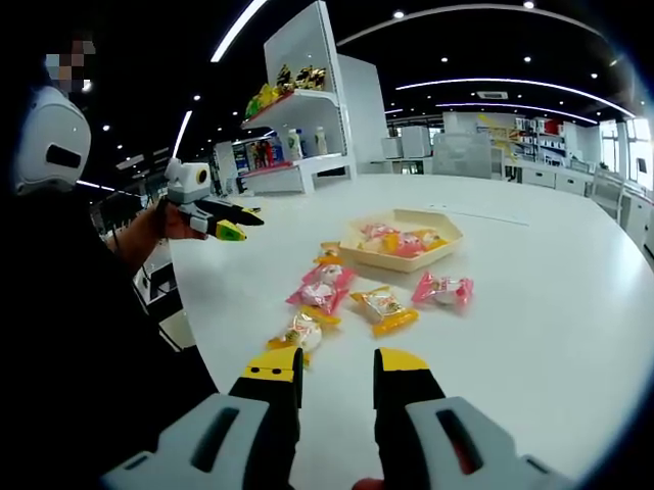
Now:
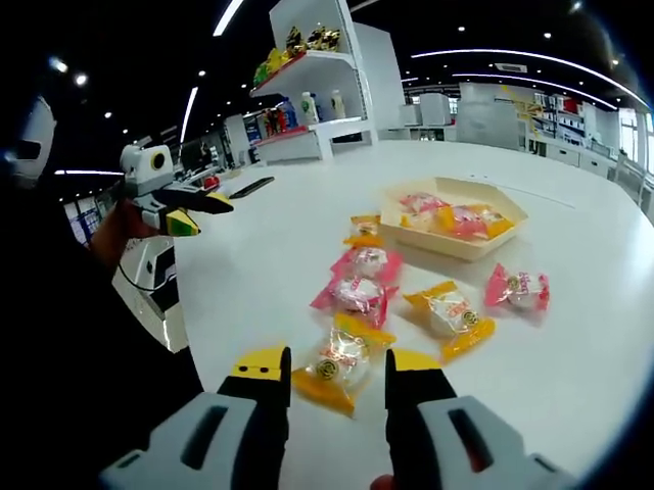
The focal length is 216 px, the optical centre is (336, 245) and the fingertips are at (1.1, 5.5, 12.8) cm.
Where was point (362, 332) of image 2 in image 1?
[317, 316]
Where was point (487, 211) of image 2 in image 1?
[429, 235]
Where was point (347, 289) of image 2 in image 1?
[311, 290]
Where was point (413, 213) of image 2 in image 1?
[367, 239]
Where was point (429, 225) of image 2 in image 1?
[379, 247]
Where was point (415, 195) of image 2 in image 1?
[373, 225]
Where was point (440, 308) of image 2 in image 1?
[372, 301]
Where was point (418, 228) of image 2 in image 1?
[369, 249]
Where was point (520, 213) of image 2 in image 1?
[457, 234]
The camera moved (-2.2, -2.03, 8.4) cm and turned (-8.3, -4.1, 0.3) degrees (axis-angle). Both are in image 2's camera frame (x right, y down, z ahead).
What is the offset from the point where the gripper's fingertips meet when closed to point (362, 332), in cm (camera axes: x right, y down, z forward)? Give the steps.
In image 1: (317, 316)
Lens distortion: small
With the camera's turn undone = (317, 316) rotated by (8.3, 4.1, -0.3) degrees = (333, 283)
Shift in y = 283 - 332 = -49 px
Pixels from centre = 283 - 245 = 38 px
Depth = (focal length * move down - pixels from centre * move ahead) / shift = (216 * (-2.03) - 38 * 8.4) / (-49) = (-438.48 - 319.2) / (-49) = -757.68 / (-49) = 15.5 cm
Right of the camera ≈ 2.0 cm
Down from the camera ≈ 6.6 cm
Offset = (right, down, depth) - fingertips = (2.0, 6.6, 15.5) - (1.1, 5.5, 12.8) = (0.9, 1.1, 2.7) cm
Between the fingers? no
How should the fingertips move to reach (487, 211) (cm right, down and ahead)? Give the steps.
In image 1: (429, 235)
Lens distortion: too large to triangulate
Estimated depth ≈ 22.7 cm
Right of the camera ≈ 19.6 cm
Down from the camera ≈ -4.4 cm
Offset = (right, down, depth) - fingertips = (19.6, -4.4, 22.7) - (1.1, 5.5, 12.8) = (18.5, -9.9, 9.9) cm
Between the fingers? no
